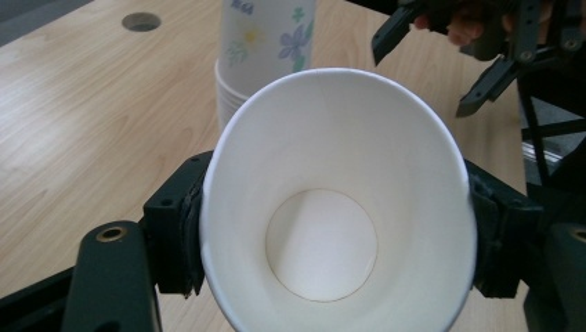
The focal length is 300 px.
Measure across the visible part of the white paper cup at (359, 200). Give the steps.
Actual size ≈ 6.8 cm
Endpoints: (203, 200), (469, 200)
Size in pixels = 469 - 203 = 266 px
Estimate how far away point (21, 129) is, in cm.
27.8
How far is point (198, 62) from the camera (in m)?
0.370
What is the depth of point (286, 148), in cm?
10.7
